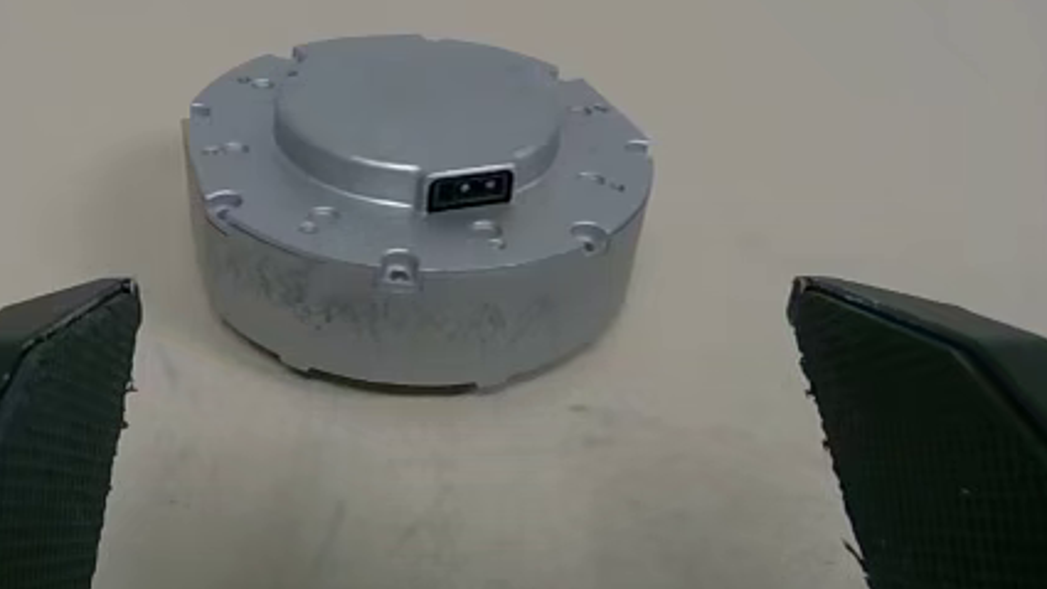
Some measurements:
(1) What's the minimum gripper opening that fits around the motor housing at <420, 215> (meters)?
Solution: 0.084 meters
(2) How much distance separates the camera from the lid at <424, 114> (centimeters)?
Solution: 18.9 centimeters
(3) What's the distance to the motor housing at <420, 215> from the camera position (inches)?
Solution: 6.9 inches
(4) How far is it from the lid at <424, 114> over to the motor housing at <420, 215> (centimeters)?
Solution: 2.4 centimeters
